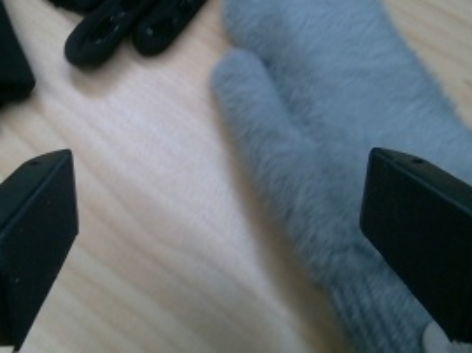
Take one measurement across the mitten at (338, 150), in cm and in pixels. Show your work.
True span ≈ 8.4 cm
Edges: (264, 196), (440, 89)
Span in pixels = √((440 - 264)² + (196 - 89)²) = 206 px
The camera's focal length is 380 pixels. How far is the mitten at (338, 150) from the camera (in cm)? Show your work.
Distance = focal length · true span / span in pixels = 380 · 8.4 / 206 = 15.5 cm
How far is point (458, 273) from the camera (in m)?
0.067
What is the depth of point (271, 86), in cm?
17.0
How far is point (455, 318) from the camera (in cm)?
6.7
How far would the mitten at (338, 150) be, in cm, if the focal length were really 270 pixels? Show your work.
Distance = focal length · true span / span in pixels = 270 · 8.4 / 206 = 11.0 cm
